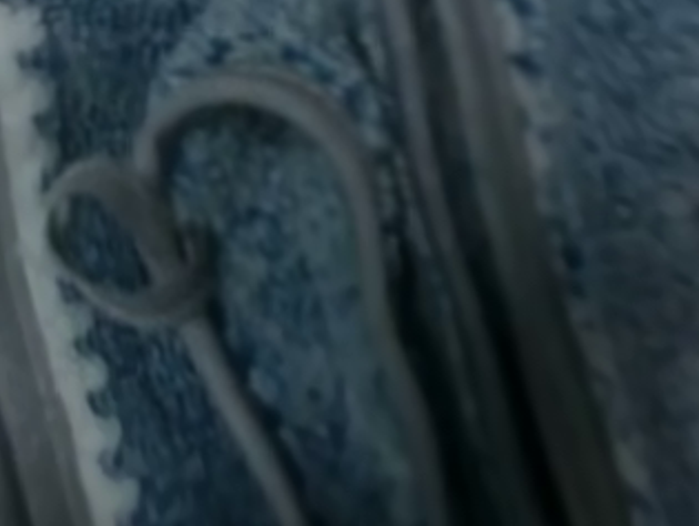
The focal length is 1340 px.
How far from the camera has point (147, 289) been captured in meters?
0.165

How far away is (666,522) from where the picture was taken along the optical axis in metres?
0.168

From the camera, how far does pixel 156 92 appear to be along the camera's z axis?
0.542ft

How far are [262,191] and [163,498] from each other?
0.040 meters

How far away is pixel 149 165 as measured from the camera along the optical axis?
0.163 metres

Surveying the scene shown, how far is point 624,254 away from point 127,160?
0.063 metres

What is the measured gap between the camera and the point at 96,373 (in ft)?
0.540

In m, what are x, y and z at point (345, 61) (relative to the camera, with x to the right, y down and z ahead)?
(-0.001, -0.024, 0.162)

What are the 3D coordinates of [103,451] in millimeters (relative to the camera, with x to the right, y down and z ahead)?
(-30, 23, 164)

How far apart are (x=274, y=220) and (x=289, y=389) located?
0.071 feet

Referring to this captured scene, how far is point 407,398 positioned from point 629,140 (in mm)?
42

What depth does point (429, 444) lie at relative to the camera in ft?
0.544

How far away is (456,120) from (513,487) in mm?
45

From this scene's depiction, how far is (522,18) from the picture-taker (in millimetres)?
162

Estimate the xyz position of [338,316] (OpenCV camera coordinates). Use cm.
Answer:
(-0.1, 0.7, 16.7)

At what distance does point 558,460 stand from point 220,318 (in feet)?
0.148

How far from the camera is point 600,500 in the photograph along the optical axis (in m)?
0.165

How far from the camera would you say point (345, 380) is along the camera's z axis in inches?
6.64
